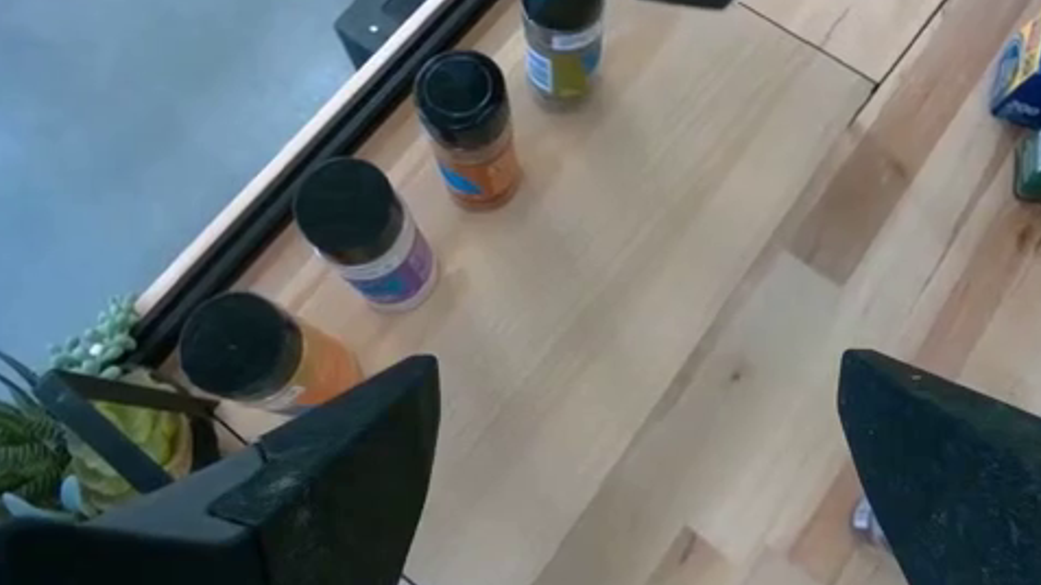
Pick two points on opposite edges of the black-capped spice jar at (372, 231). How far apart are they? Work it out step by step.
True span ≈ 4.0 cm
Opposite edges: (329, 261), (405, 210)
Span in the image = √((405 − 329)² + (261 − 210)²) = 92 px
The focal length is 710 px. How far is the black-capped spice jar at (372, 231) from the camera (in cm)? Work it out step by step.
Distance = focal length × true span ÷ span in the image = 710 × 4.0 ÷ 92 = 30.9 cm
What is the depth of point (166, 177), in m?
1.329
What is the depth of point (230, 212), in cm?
46.3
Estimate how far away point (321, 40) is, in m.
1.416
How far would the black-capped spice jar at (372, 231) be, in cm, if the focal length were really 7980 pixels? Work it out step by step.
Distance = focal length × true span ÷ span in the image = 7980 × 4.0 ÷ 92 = 347.0 cm
